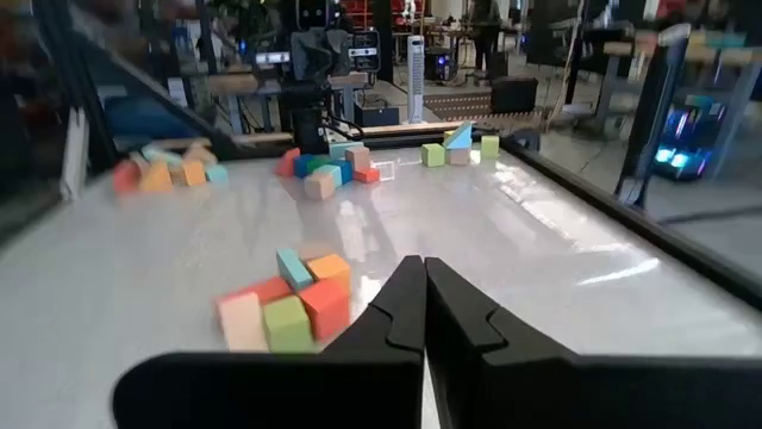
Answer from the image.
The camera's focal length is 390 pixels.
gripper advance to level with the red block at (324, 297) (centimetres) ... 18.8
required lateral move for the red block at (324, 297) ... left
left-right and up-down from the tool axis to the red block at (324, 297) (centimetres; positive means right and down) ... (-5.9, 12.8)
